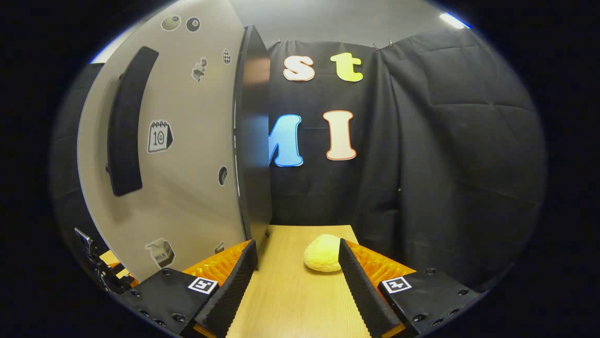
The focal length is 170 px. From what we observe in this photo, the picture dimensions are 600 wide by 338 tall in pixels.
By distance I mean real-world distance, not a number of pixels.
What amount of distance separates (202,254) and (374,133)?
86.0 cm

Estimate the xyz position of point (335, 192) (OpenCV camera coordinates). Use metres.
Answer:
(0.183, 0.139, 0.831)

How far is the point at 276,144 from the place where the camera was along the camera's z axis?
2.639 ft

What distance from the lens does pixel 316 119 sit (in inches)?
31.46

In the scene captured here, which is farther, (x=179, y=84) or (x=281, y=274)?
(x=281, y=274)

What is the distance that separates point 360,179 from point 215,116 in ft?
2.448

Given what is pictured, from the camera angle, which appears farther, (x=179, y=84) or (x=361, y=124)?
(x=361, y=124)

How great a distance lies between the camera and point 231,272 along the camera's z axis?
0.081m

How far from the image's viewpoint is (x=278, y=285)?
356 millimetres

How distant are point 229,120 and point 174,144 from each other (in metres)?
0.177

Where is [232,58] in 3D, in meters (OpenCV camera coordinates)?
(-0.155, -0.297, 0.283)

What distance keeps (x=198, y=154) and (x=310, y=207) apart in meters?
0.704

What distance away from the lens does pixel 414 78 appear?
555 mm

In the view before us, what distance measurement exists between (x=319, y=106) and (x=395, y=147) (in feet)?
1.473

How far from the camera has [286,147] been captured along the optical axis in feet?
2.649

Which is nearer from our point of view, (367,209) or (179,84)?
(179,84)

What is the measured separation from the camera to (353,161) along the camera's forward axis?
0.811 meters

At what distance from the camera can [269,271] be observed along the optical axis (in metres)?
0.422

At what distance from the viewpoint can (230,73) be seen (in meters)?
0.285

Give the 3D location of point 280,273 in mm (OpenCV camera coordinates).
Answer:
(-60, 363, 412)

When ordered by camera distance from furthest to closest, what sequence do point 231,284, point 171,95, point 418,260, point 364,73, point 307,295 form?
point 364,73, point 418,260, point 307,295, point 171,95, point 231,284

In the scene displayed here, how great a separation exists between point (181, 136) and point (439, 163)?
0.829m

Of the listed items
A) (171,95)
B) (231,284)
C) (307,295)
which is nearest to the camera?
(231,284)
